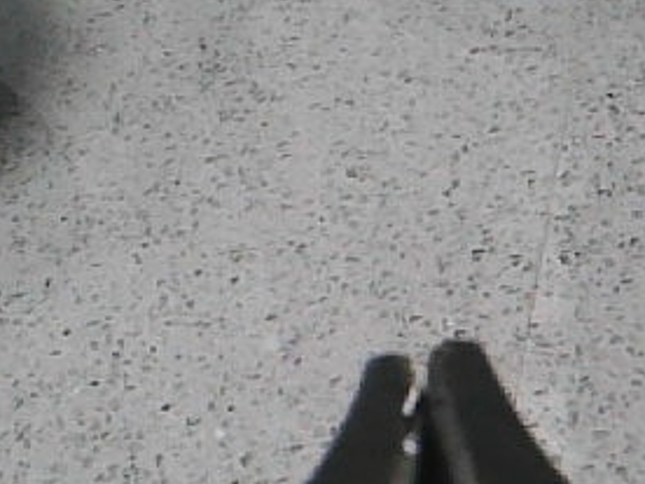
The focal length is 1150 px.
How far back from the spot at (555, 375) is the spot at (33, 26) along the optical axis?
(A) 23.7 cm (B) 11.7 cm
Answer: B
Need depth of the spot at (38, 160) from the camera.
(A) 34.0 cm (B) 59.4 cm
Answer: A
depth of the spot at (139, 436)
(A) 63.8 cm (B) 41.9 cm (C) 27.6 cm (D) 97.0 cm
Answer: C
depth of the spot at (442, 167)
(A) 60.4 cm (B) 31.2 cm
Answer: B
